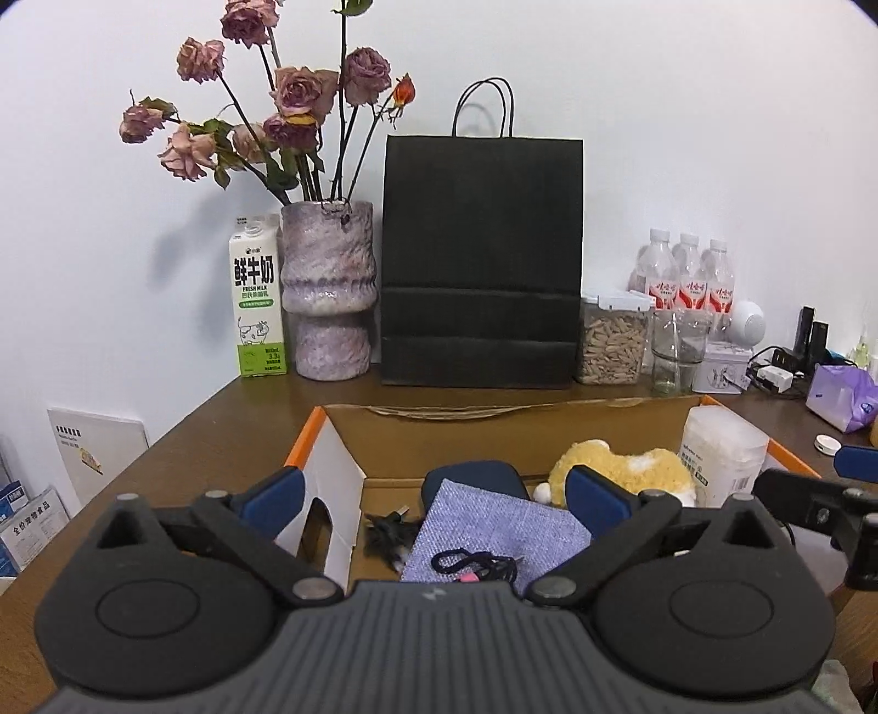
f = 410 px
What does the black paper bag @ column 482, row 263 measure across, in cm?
25.9 centimetres.
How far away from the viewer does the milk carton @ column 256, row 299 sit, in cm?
54.6 centimetres.
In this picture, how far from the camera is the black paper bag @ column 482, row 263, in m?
0.506 metres.
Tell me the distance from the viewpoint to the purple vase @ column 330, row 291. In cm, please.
51.2 centimetres.
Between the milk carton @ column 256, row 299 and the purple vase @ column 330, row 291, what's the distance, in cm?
12.6 centimetres.
